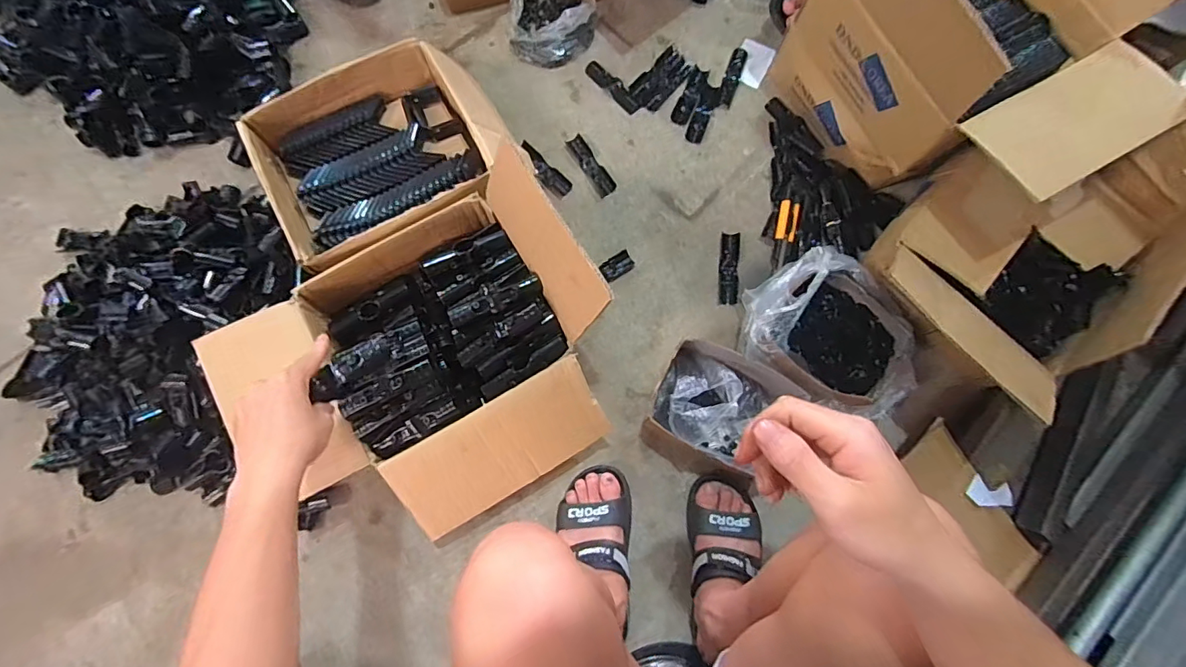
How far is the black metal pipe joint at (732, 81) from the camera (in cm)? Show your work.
Edge pixels: (742, 48), (721, 107)
True span ≈ 11.8 cm
Span in pixels = √((742 - 721)² + (107 - 48)²) = 63 px
Focal length ≈ 500 px
Depth = focal length · true span / span in pixels = 500 · 11.8 / 63 = 93.7 cm
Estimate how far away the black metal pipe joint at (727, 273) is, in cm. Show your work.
Edge pixels: (730, 233), (727, 305)
True span ≈ 12.3 cm
Span in pixels = √((730 - 727)² + (305 - 233)²) = 72 px
Depth = focal length · true span / span in pixels = 500 · 12.3 / 72 = 85.4 cm
